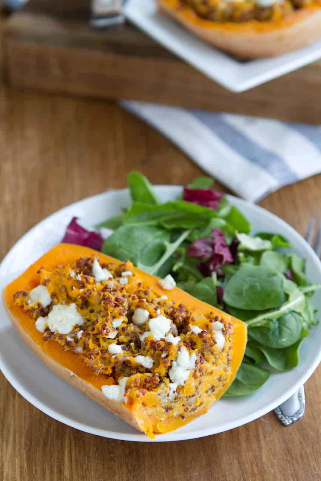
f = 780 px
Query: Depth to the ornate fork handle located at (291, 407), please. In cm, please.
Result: I'd estimate 56.1 centimetres.
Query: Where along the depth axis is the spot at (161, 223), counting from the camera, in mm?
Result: I'd say 644 millimetres.
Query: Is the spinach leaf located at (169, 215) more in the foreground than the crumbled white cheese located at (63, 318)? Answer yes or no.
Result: No.
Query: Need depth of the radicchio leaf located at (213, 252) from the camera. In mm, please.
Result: 617 millimetres from the camera.
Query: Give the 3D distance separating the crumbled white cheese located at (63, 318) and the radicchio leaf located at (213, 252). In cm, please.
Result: It comes to 14.9 centimetres.
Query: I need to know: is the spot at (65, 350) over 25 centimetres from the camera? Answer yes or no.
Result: Yes.
